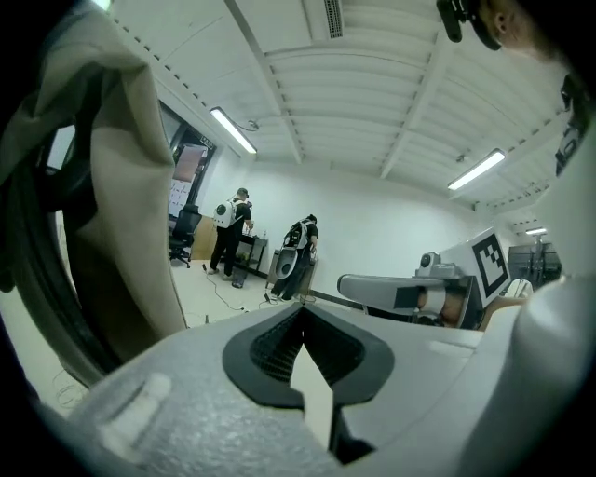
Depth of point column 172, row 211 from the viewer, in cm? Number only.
245.4
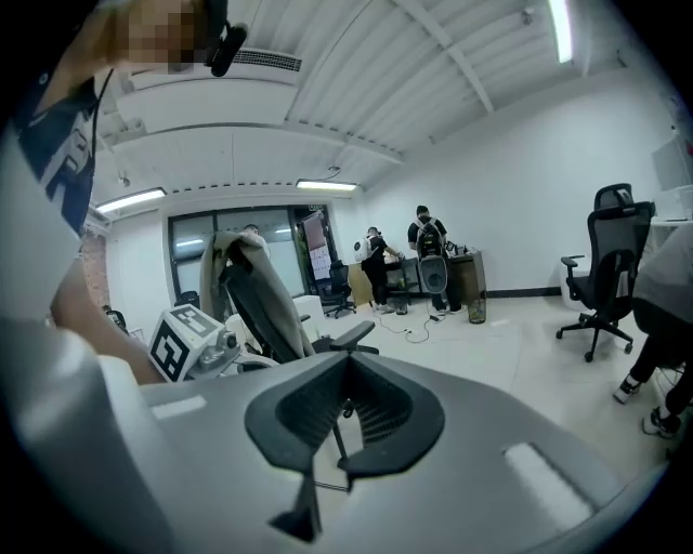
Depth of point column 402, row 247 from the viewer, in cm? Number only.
320.7
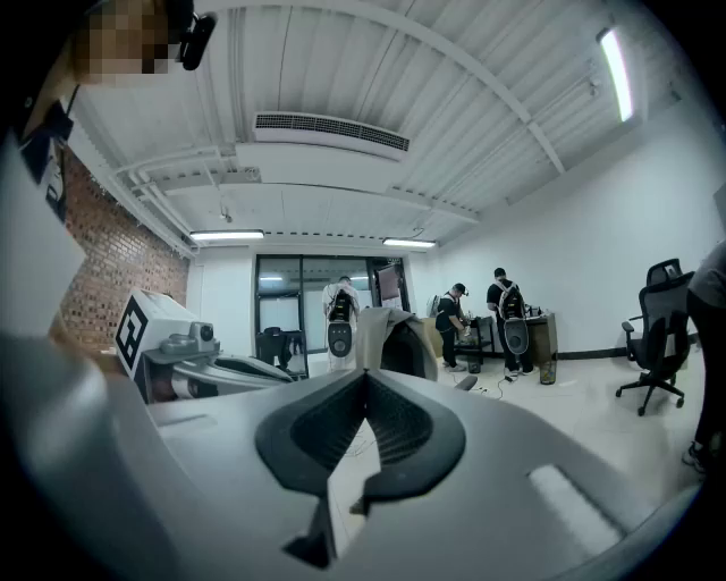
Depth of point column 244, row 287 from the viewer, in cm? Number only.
272.1
